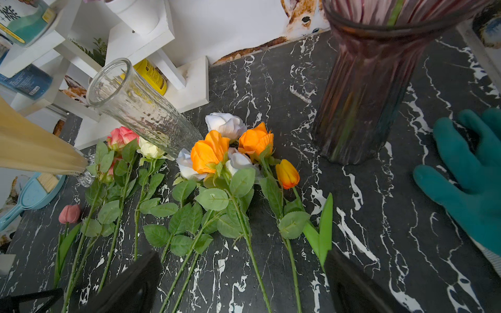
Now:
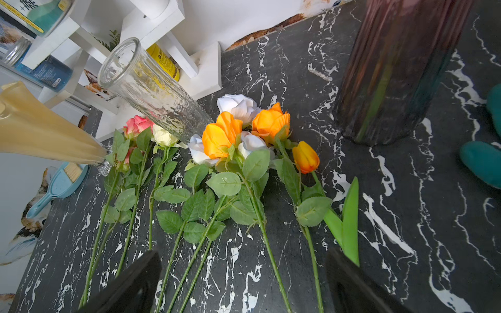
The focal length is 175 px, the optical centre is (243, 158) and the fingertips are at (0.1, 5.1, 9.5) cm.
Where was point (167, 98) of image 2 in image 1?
[156, 116]
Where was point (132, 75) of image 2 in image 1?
[123, 95]
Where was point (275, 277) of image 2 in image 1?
[259, 286]
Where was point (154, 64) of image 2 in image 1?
[145, 85]
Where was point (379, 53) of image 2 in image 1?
[350, 85]
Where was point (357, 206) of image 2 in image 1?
[331, 219]
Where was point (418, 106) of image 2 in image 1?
[381, 132]
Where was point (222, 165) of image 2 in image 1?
[210, 181]
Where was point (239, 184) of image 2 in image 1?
[227, 200]
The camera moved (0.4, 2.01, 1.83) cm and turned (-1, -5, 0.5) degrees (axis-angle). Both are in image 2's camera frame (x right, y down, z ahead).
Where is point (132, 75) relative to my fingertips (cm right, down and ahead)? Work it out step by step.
Match in image 1: (123, 95)
Lens distortion: small
With the camera's turn undone = (123, 95) rotated by (1, 5, -0.5) degrees = (143, 96)
Parallax in y = 96 - 75 = 21 px
Pixels from centre = 96 - 158 = -62 px
Depth = (focal length * move down - pixels from centre * move ahead) / parallax = (175 * 2.01 - (-62) * 1.83) / 21 = (351.75 - (-113.46)) / 21 = 465.21 / 21 = 22.2 cm
Right of the camera: about -14.1 cm
Down from the camera: about -9.8 cm
From the fingertips = (right, down, depth) - fingertips = (-14.1, -9.8, 22.2) - (0.1, 5.1, 9.5) = (-14.2, -14.9, 12.7) cm
Between the fingers? no
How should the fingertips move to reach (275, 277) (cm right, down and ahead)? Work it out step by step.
Match in image 1: (259, 286)
Lens distortion: small
With the camera's turn undone = (259, 286) rotated by (1, 5, -0.5) degrees = (275, 283)
Parallax in y = 283 - 277 = 6 px, too small to triangulate
Depth by eye: about 24.6 cm
Right of the camera: about 4.5 cm
Down from the camera: about 15.6 cm
From the fingertips = (right, down, depth) - fingertips = (4.5, 15.6, 24.6) - (0.1, 5.1, 9.5) = (4.4, 10.5, 15.1) cm
Between the fingers? no
